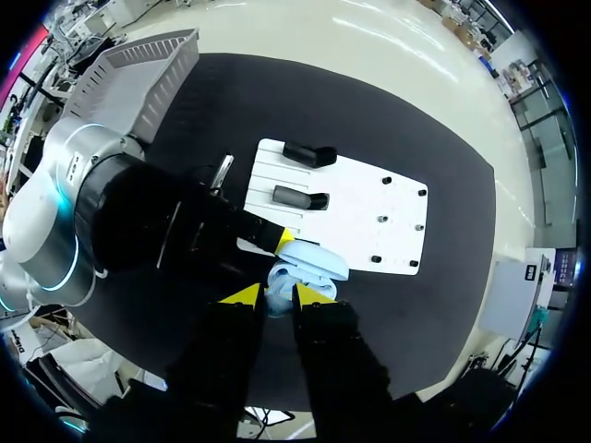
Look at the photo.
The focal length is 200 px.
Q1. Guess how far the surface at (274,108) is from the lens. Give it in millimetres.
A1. Approx. 275 mm.

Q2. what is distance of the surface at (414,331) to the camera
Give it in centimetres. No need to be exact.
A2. Approx. 26 cm.

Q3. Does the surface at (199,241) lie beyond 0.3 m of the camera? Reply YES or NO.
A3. NO.

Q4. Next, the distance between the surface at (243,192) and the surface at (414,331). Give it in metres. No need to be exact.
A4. Approx. 0.40 m.

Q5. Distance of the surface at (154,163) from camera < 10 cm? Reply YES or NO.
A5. NO.

